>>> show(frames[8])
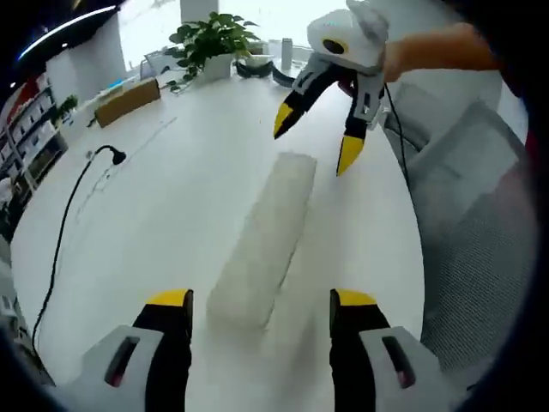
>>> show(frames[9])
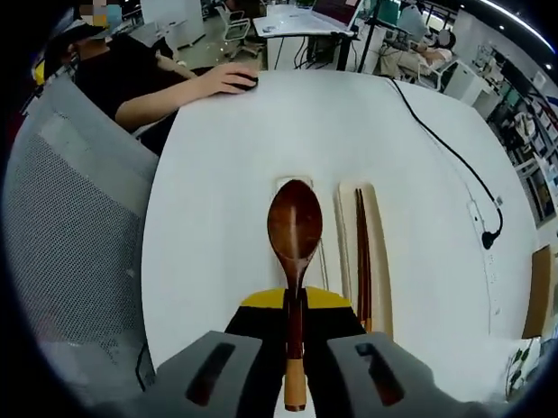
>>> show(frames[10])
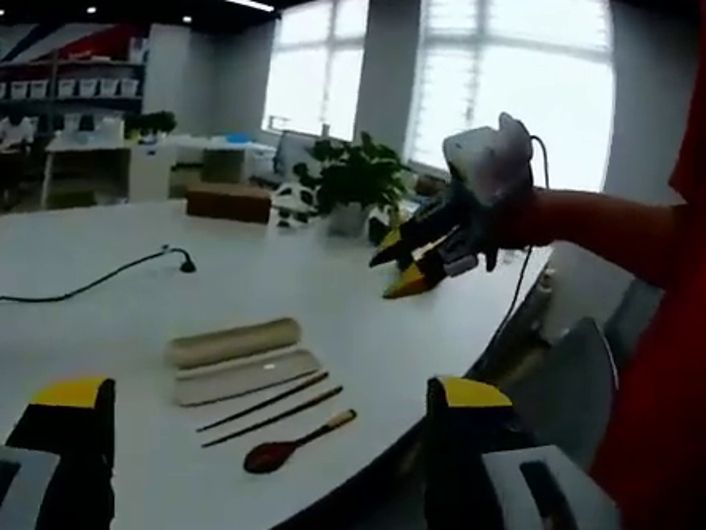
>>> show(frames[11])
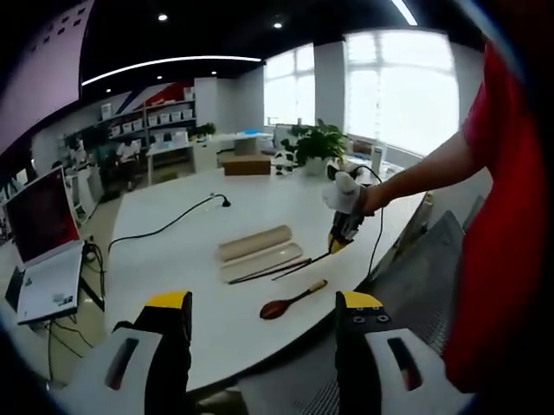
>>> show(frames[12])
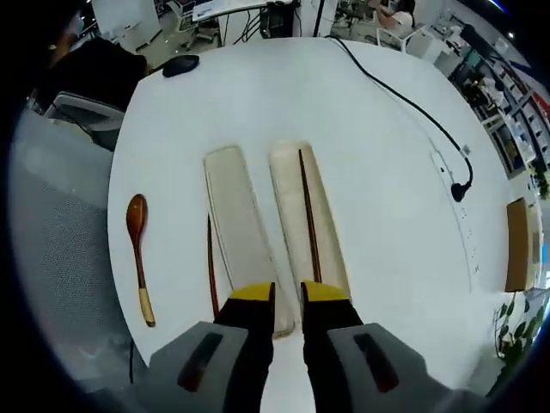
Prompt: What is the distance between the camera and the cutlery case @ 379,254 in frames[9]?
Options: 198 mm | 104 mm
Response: 198 mm

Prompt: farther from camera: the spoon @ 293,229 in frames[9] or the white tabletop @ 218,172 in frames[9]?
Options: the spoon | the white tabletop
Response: the white tabletop

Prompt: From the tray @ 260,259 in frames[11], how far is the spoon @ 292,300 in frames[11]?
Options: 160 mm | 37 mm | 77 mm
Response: 160 mm

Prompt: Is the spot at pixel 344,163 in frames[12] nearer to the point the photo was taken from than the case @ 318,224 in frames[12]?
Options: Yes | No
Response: No

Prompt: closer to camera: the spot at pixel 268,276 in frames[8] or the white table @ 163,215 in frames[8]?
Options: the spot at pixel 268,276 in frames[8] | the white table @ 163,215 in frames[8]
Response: the spot at pixel 268,276 in frames[8]

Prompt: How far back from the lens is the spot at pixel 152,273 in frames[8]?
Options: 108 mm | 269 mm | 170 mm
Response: 170 mm

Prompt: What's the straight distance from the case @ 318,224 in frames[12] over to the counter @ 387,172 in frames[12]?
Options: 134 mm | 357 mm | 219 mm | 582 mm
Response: 134 mm

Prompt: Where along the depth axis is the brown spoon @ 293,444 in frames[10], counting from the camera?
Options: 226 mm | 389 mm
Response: 389 mm

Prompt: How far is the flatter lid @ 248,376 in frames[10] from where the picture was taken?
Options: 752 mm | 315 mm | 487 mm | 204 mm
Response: 487 mm

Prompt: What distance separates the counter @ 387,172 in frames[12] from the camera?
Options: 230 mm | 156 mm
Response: 230 mm

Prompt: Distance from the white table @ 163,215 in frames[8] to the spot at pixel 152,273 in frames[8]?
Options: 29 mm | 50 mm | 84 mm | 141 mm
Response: 84 mm

